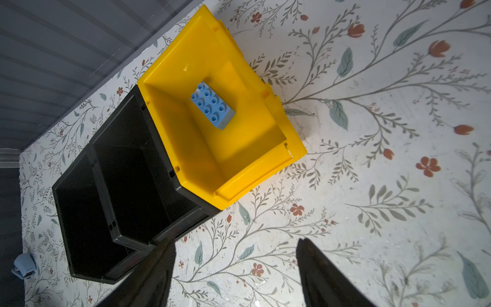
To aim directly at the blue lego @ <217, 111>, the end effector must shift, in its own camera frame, up.
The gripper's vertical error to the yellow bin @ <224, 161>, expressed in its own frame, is 3.4 centimetres down.
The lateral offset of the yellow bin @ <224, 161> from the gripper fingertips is 2.2 centimetres left.
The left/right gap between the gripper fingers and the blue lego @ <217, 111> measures 3.0 centimetres left.
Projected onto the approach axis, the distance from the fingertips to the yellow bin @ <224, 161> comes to 15.0 centimetres.
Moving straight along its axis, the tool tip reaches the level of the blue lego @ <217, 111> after 16.8 centimetres.
